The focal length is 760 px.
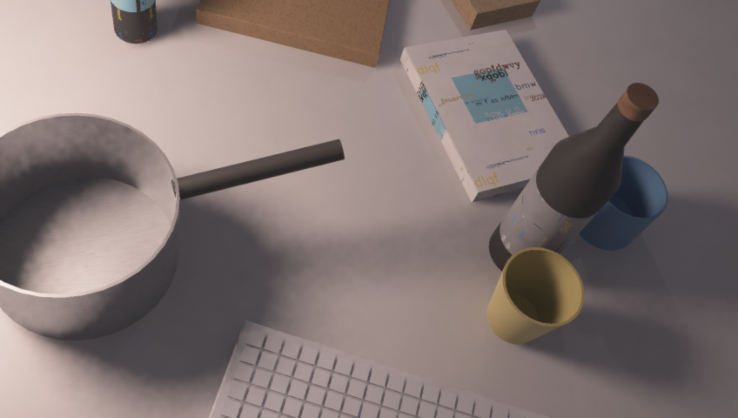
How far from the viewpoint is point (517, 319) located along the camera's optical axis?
0.787 m

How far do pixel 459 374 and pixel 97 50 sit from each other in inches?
23.11

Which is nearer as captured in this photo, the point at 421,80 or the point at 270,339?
the point at 270,339

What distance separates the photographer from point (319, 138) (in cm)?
94.5

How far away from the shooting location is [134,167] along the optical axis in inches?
32.36

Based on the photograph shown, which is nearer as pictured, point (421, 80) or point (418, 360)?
point (418, 360)

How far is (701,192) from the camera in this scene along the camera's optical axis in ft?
3.356

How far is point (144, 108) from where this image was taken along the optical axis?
91.7 cm

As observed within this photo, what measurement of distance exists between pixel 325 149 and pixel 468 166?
0.787 ft

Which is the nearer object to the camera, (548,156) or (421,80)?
(548,156)

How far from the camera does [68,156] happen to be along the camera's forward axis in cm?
81.3

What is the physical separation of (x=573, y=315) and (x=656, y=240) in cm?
24.9

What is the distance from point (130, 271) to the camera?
80.7 cm

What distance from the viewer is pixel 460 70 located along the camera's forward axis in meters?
1.014

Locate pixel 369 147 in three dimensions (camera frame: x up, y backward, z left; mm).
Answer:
(77, -953, -1)

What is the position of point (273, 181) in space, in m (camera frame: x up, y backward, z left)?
(0.032, -0.901, 0.113)

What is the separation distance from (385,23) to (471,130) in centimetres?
19.7
